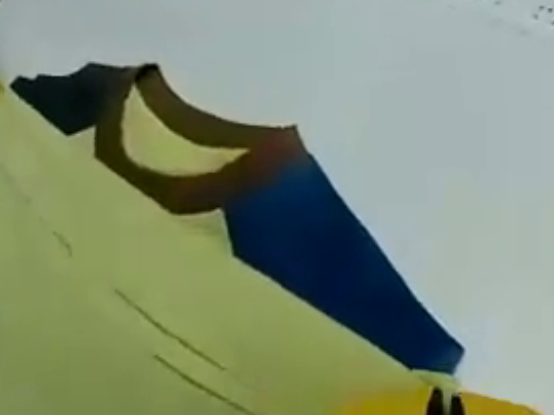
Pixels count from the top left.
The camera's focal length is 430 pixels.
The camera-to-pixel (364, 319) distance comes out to 6 inches.
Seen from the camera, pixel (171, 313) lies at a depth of 7 inches.
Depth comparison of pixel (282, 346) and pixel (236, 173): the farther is pixel (236, 173).
